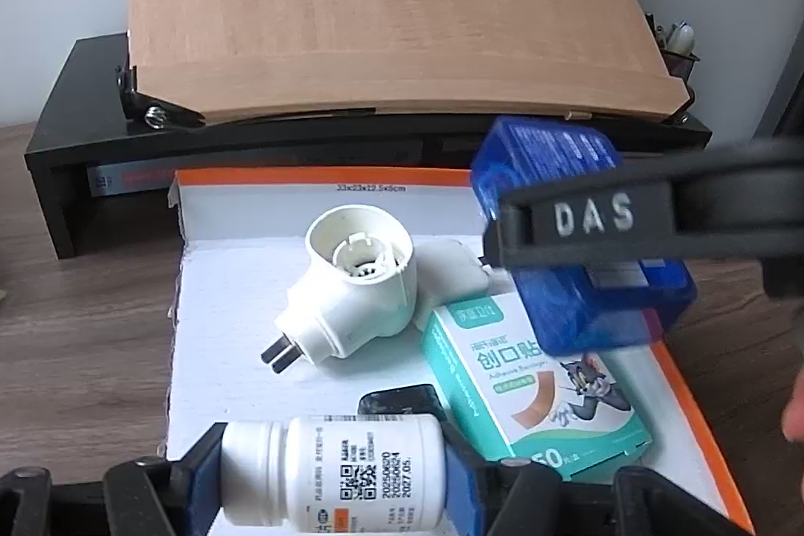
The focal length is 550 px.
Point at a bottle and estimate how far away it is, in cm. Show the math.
Location: (325, 475)
Edges: (332, 416), (333, 532)
Span in the image = √((333 − 332)² + (532 − 416)²) = 116 px
True span ≈ 2.8 cm
Depth = focal length × true span / span in the image = 550 × 2.8 / 116 = 13.3 cm
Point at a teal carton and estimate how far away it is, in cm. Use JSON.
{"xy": [518, 401], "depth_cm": 22.1}
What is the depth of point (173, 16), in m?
0.279
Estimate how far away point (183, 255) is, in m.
0.316
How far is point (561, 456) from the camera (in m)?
0.203
